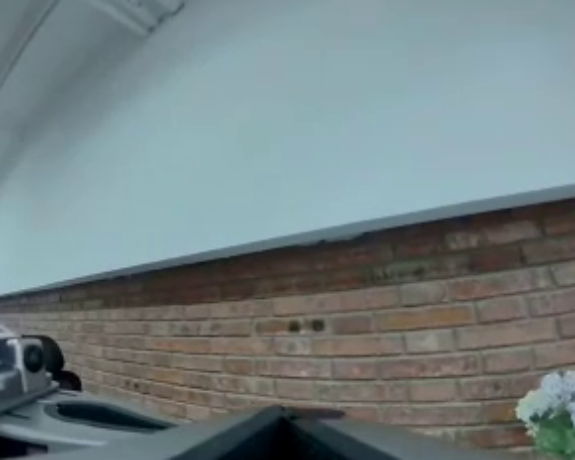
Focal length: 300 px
nearest to cam (pixel x=82, y=359|pixel x=199, y=246): pixel x=199, y=246
pixel x=161, y=367 distance to camera: 98 cm
est. distance pixel x=161, y=367 to pixel x=30, y=187: 182 cm
pixel x=349, y=377 z-depth: 69 cm
pixel x=90, y=129 camera depth: 142 cm
